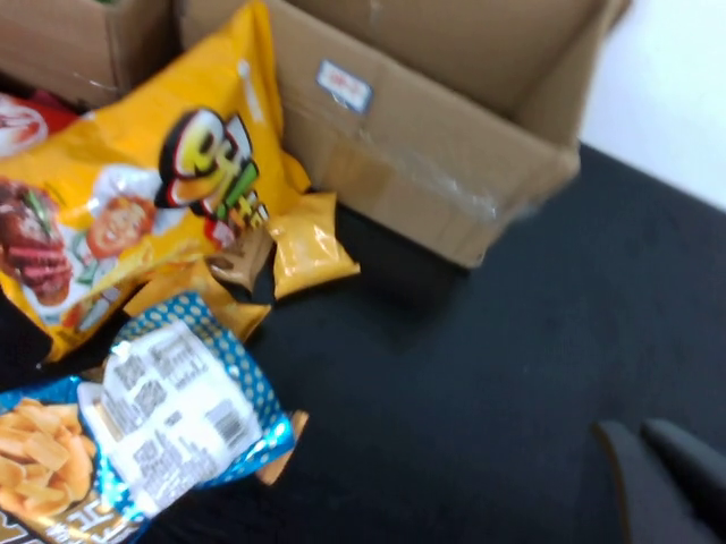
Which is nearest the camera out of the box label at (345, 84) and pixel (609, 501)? Pixel (609, 501) sits closer.
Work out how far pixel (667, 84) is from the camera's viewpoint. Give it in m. Its depth is about 0.625 metres.
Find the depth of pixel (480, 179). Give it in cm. Around 47.8 centimetres.
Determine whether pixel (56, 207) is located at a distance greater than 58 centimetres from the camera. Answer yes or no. No.
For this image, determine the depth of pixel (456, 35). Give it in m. About 0.657 metres from the camera.
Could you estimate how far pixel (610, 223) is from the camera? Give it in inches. 26.1 inches or so.
